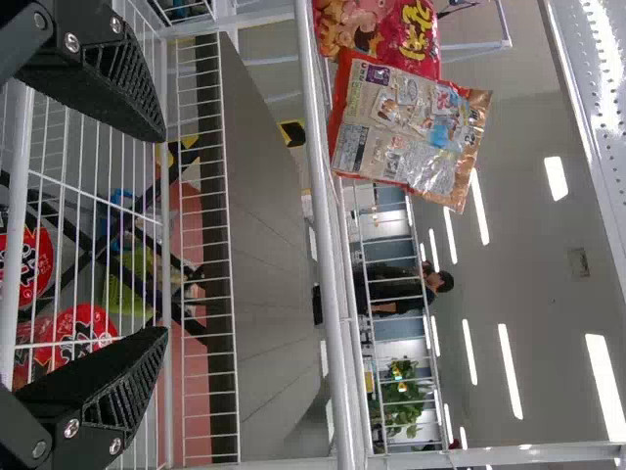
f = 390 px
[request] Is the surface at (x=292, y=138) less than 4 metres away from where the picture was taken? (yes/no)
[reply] Yes
